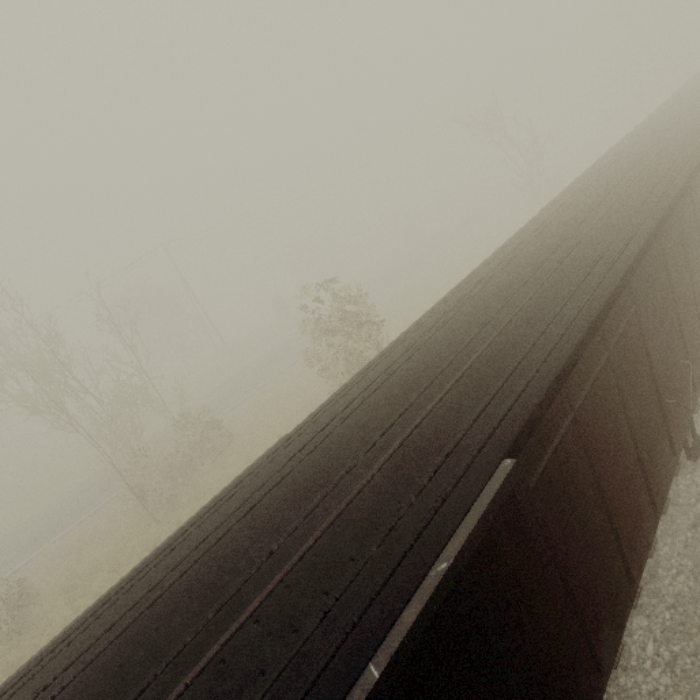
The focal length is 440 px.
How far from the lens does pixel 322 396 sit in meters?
22.2

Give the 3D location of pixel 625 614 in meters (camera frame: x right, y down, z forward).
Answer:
(3.57, 3.46, 5.76)

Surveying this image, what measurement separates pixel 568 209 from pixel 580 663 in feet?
29.5

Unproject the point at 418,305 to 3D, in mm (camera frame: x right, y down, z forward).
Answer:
(4408, -2837, 28909)

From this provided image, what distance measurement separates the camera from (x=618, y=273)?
6.53 m

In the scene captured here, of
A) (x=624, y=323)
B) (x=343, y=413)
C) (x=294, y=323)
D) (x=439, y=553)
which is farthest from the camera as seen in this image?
(x=294, y=323)

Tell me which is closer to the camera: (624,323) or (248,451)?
(624,323)

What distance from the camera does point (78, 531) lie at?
20.6 metres

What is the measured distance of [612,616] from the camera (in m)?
5.47

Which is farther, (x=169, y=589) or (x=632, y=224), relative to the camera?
(x=632, y=224)

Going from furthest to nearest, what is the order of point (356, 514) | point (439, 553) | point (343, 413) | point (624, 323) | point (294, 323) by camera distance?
point (294, 323)
point (624, 323)
point (343, 413)
point (356, 514)
point (439, 553)

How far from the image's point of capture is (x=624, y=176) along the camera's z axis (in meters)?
10.7

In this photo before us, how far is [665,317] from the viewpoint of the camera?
7.77m

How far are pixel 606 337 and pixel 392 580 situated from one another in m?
4.42

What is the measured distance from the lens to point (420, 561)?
331cm

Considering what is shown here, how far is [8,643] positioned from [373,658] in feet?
60.2

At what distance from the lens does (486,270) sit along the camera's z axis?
920 centimetres

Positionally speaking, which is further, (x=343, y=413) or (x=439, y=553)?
(x=343, y=413)

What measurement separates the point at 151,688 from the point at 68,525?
929 inches
